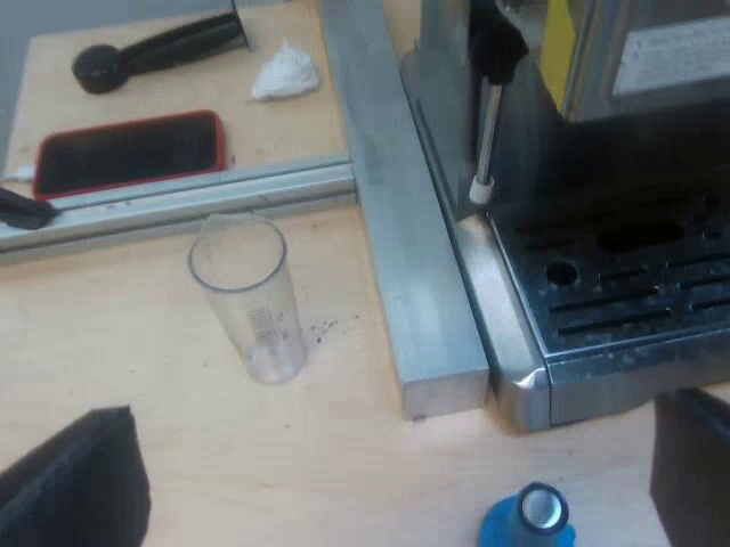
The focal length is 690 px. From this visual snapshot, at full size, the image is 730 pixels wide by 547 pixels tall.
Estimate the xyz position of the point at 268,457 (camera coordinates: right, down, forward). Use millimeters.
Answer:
(-64, 101, 422)

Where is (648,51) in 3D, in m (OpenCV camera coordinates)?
(0.092, -0.080, 0.234)

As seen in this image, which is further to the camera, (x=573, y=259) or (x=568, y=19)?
(x=573, y=259)

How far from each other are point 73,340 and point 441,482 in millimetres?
269

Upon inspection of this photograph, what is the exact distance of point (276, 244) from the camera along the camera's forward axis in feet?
1.248

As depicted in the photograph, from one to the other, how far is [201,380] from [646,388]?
27.5 centimetres

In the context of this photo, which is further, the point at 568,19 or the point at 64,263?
the point at 64,263

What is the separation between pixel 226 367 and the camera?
0.460 meters

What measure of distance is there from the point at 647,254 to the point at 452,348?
0.442ft

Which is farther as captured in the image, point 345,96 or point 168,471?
point 345,96

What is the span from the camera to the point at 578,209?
444mm

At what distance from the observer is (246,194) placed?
0.505 metres

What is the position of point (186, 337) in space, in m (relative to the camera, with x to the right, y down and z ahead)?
(-0.129, 0.032, 0.475)

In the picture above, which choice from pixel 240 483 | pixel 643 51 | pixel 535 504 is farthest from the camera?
pixel 240 483

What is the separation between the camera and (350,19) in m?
0.584

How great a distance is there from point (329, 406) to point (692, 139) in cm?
28.4

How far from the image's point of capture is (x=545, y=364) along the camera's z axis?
1.262 feet

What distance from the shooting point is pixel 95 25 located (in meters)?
0.714

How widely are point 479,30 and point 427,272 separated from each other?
148 mm

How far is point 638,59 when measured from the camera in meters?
0.235

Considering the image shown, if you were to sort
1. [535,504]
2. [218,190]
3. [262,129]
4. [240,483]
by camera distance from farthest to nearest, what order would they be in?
[262,129] > [218,190] > [240,483] > [535,504]

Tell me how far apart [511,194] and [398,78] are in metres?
0.159

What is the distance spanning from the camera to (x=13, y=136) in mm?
599
